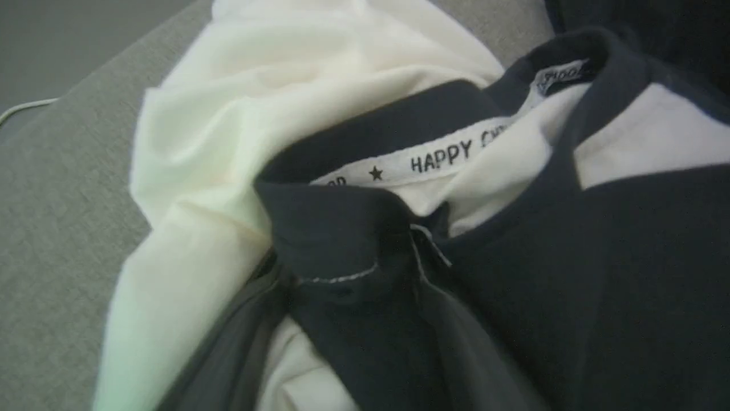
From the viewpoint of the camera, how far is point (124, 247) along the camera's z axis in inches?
4.99

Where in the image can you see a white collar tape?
(439, 163)

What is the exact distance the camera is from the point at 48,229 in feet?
0.428
